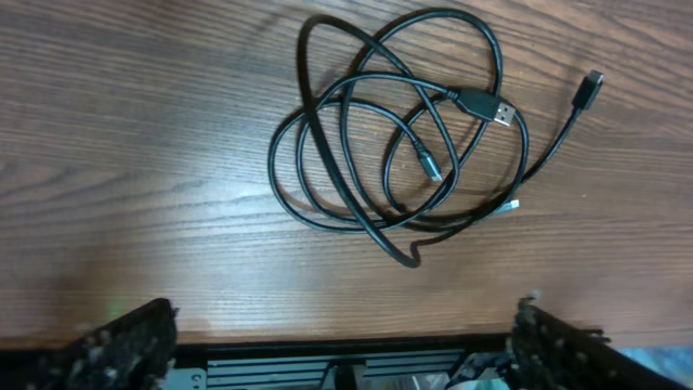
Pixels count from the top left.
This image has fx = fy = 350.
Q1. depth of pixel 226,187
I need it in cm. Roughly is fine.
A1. 26 cm.

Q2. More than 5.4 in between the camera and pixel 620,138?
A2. Yes.

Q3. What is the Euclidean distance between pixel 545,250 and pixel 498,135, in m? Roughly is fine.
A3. 0.18 m.

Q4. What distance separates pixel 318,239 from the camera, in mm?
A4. 306 mm.

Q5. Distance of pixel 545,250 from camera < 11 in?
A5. No.

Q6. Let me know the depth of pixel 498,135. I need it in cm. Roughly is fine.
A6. 27 cm.

